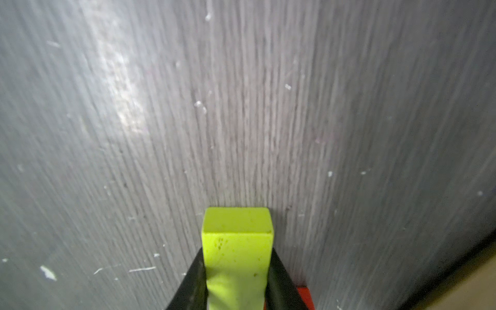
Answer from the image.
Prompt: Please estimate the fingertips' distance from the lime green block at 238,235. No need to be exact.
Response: 3 centimetres.

